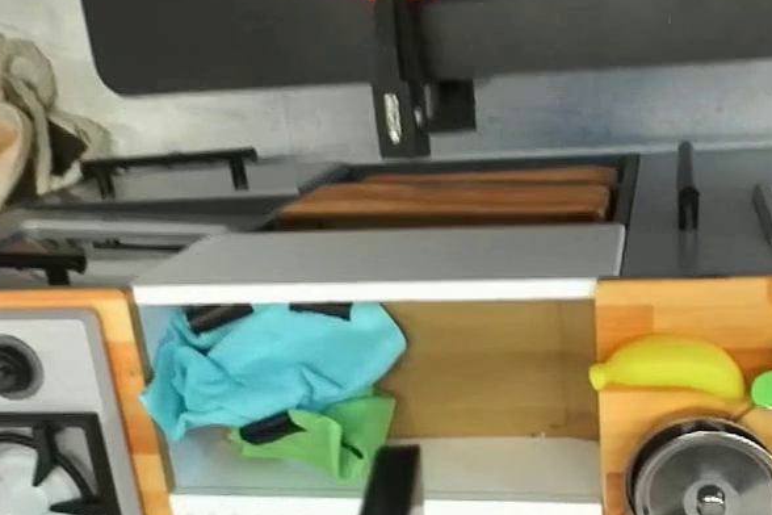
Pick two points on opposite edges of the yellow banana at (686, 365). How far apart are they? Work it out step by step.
Real size ≈ 8.5 cm
Endpoints: (606, 360), (741, 370)
Apparent size = √((741 − 606)² + (370 − 360)²) = 135 px
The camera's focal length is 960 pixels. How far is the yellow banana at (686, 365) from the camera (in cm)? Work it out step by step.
Distance = focal length × real size ÷ apparent size = 960 × 8.5 ÷ 135 = 60.4 cm
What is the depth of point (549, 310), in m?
0.73
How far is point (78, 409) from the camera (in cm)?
76.7
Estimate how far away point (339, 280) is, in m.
0.70
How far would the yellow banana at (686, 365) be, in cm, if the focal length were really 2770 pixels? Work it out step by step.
Distance = focal length × real size ÷ apparent size = 2770 × 8.5 ÷ 135 = 174.4 cm
